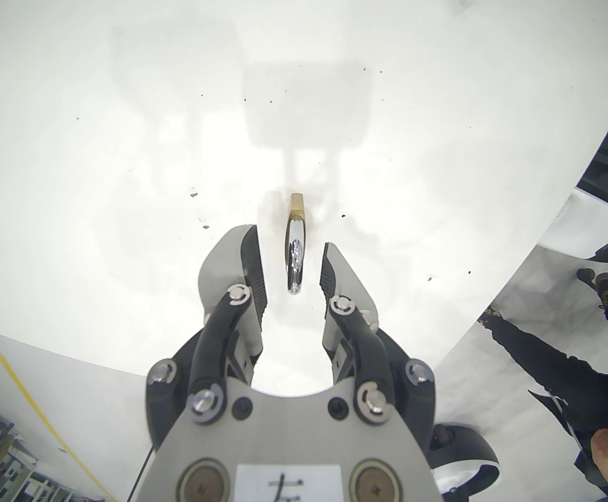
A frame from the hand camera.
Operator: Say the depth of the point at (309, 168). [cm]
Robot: 14.3
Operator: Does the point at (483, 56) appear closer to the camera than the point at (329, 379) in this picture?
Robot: yes
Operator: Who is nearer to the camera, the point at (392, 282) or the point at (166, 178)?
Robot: point at (166, 178)
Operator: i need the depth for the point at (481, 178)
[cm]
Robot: 14.5
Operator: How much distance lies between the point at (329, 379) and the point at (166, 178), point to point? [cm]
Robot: 25.7
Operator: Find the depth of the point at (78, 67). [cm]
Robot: 11.5
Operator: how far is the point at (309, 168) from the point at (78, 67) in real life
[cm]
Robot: 14.6
